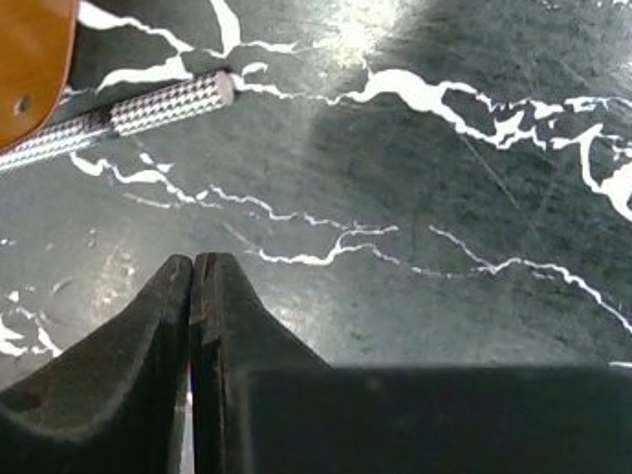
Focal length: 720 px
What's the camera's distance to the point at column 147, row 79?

197 mm

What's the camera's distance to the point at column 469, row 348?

207 mm

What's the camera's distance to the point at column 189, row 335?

120 mm

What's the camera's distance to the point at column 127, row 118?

198 mm

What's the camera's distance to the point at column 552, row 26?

165 mm

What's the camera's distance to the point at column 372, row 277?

206 mm

